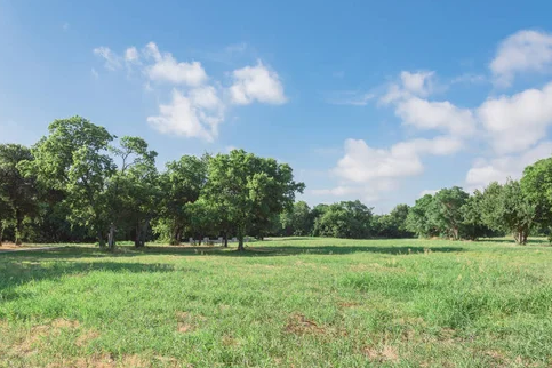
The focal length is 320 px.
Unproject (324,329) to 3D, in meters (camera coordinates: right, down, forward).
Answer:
(0.93, 2.80, 6.03)

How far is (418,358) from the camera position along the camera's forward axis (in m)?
4.56

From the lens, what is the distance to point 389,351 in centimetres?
492

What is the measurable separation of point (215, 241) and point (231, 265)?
147ft

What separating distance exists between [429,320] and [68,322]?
7.42 meters

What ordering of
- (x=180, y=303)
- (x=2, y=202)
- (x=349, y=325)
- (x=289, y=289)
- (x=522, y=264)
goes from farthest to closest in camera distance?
(x=2, y=202), (x=522, y=264), (x=289, y=289), (x=180, y=303), (x=349, y=325)

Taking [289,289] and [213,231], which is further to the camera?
[213,231]

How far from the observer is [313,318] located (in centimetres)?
669

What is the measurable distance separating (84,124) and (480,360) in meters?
33.9

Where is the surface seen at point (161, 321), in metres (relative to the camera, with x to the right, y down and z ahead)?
(-2.33, 2.83, 6.61)

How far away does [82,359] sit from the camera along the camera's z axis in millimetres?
5028

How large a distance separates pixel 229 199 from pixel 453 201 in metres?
62.3

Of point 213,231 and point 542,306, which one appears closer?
point 542,306

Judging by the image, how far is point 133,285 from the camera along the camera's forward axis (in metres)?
10.4

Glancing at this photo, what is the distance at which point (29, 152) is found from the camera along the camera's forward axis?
119 feet

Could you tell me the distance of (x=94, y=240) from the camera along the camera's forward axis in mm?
61579

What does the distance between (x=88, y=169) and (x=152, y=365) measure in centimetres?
2768

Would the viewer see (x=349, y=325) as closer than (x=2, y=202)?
Yes

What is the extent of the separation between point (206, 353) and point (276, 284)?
581 centimetres

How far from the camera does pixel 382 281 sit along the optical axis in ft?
33.4

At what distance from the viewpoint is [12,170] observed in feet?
113

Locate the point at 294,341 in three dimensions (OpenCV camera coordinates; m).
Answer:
(0.32, 2.69, 5.37)

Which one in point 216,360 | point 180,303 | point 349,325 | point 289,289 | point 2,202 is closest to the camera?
point 216,360
